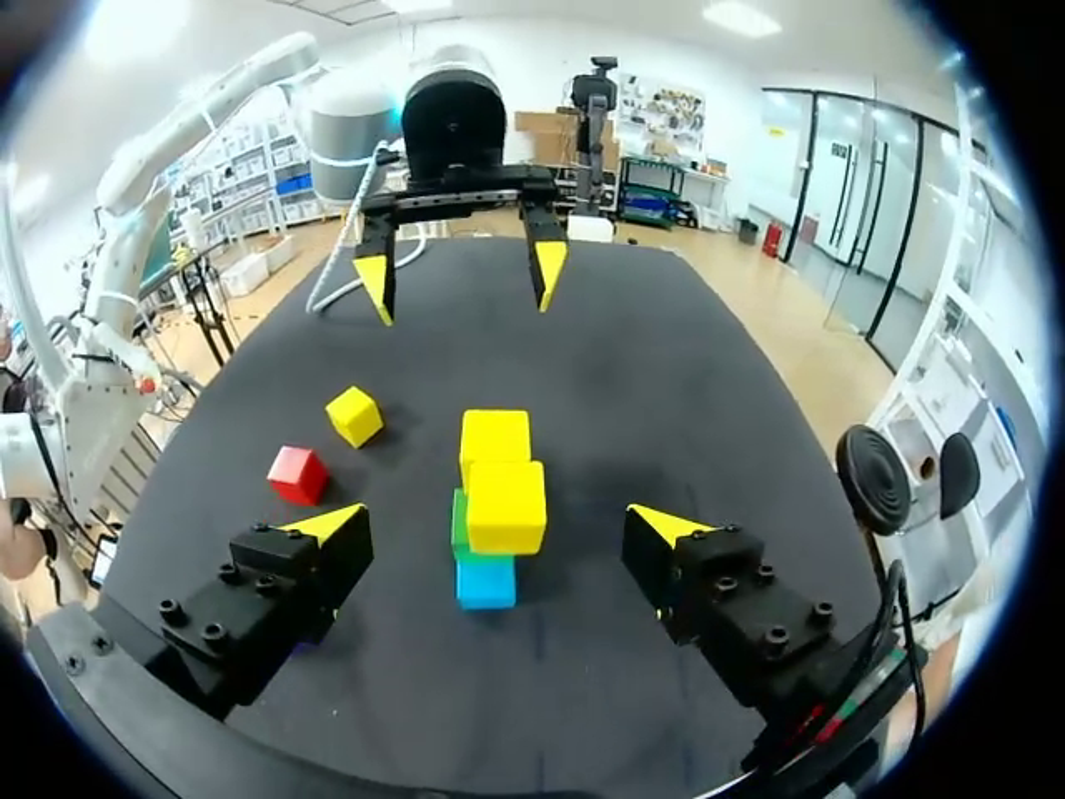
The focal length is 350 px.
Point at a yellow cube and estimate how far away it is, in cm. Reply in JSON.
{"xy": [505, 498], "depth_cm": 13.1}
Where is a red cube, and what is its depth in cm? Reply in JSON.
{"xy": [297, 478], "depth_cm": 19.7}
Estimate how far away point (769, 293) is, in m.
2.292
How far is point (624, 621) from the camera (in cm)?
16.2
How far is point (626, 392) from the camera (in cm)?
30.7
